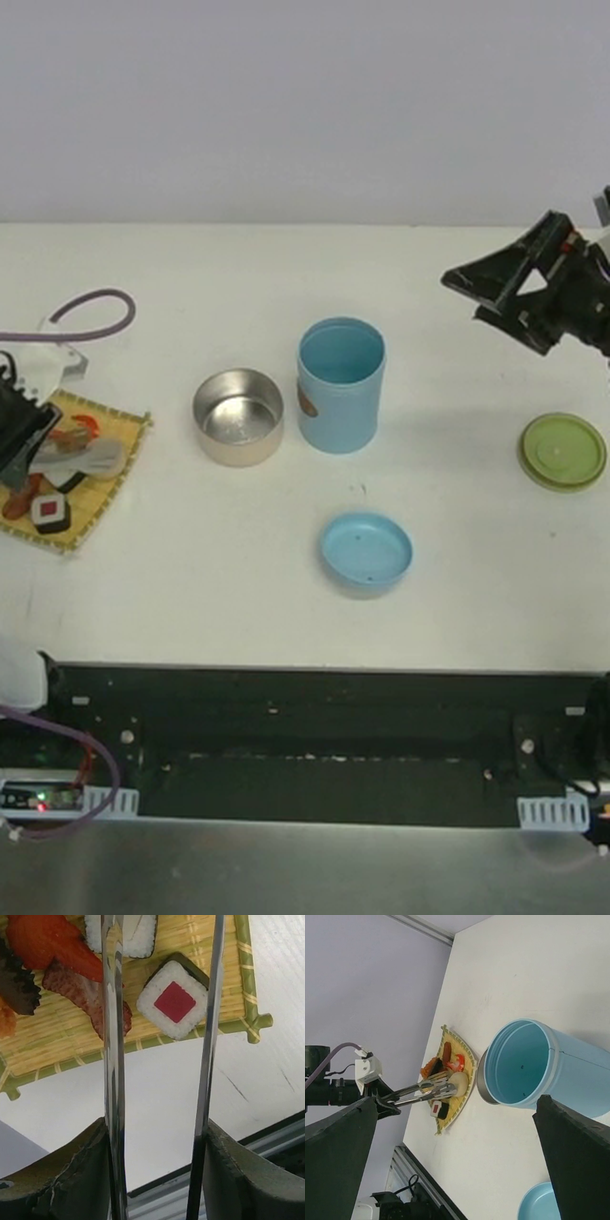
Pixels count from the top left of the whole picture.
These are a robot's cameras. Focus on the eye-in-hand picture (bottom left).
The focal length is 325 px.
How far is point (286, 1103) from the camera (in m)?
0.310
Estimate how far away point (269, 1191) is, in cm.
6.6
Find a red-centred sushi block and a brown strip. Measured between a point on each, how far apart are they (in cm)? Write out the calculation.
Red-centred sushi block: pixel (174, 1000), depth: about 20.6 cm
Brown strip: pixel (82, 989), depth: about 22.0 cm
Gap in the image plane: about 6.3 cm
Depth gap = 22.0 - 20.6 = 1.4 cm
Total distance = sqrt(gap in the image plane^2 + depth gap^2) = sqrt(6.3^2 + 1.4^2) = 6.5 cm
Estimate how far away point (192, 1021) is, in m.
0.213
